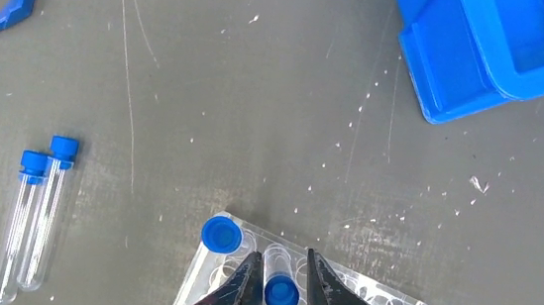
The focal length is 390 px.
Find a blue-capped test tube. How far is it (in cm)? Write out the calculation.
Pixel: (3, 289)
Opposite edges: (5, 226), (29, 231)
Size in pixels = √((29 − 5)² + (231 − 226)²) = 25 px
Actual size ≈ 1.4 cm
Depth = focal length × actual size ÷ size in pixels = 390 × 1.4 ÷ 25 = 21.8 cm
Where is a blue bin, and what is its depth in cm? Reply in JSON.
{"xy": [491, 37], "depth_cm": 14.1}
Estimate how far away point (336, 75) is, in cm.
22.3
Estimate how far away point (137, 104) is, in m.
0.22
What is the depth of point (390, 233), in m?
0.23
